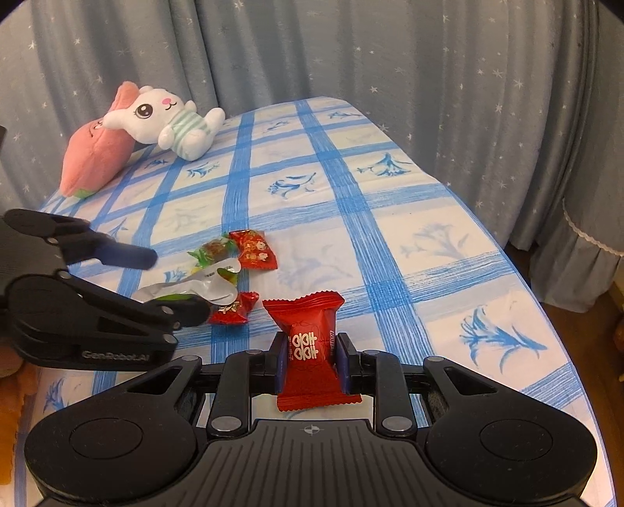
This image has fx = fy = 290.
Q1. Quick one: depth of pixel (386, 265)?
A. 15.8 centimeters B. 31.2 centimeters C. 22.2 centimeters D. 11.2 centimeters
A1. C

Q2. Quick one: depth of pixel (208, 240)?
A. 49.0 centimeters B. 15.3 centimeters C. 87.6 centimeters D. 27.4 centimeters
A2. D

Q3. Quick one: depth of pixel (395, 216)?
A. 16.7 centimeters B. 25.8 centimeters
A3. B

Q4. Quick one: depth of pixel (449, 211)?
A. 25.3 centimeters B. 11.5 centimeters C. 37.6 centimeters D. 17.1 centimeters
A4. A

Q5. Quick one: depth of pixel (66, 277)?
A. 2.5 centimeters B. 5.2 centimeters C. 1.2 centimeters D. 11.0 centimeters
A5. D

Q6. Quick one: depth of pixel (410, 254)?
A. 22.5 centimeters B. 10.5 centimeters
A6. A

